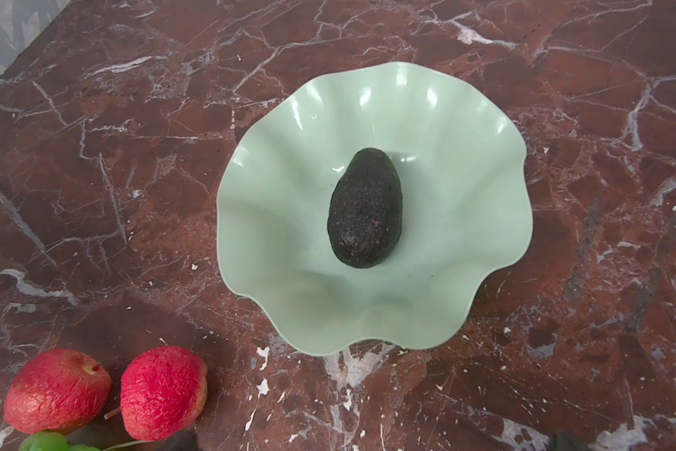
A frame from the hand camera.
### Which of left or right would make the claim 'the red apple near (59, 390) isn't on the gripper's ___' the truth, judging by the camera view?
right

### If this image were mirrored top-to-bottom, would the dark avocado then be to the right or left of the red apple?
right

